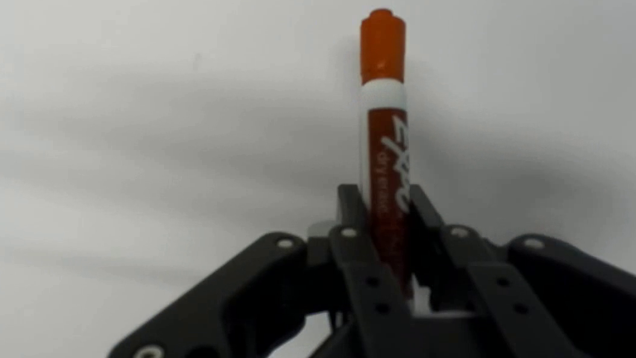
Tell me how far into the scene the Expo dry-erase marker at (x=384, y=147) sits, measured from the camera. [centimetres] 15.1 cm or so.
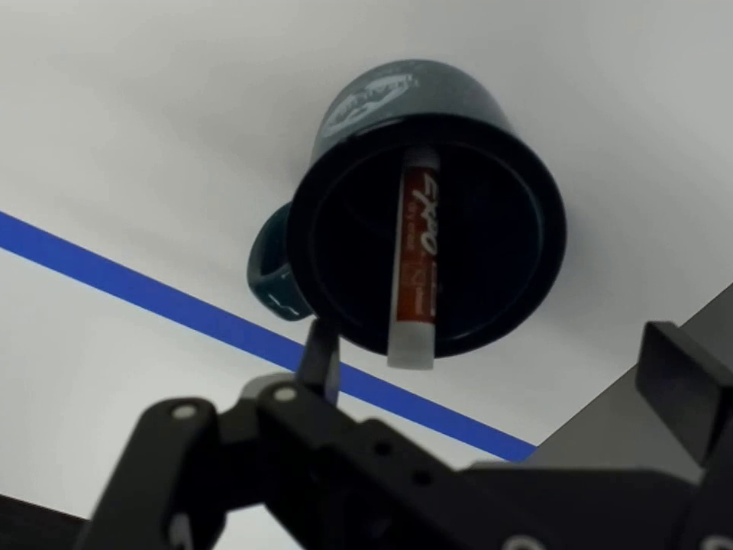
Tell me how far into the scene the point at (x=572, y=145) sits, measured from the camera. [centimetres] 27.2 cm or so.
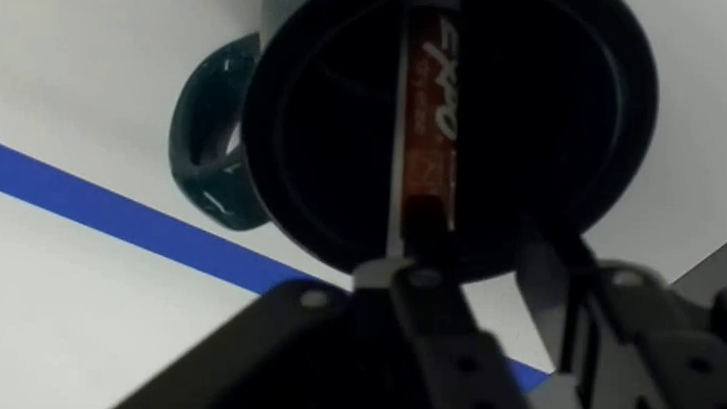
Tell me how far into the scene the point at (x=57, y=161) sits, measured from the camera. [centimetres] 29.7 cm or so.
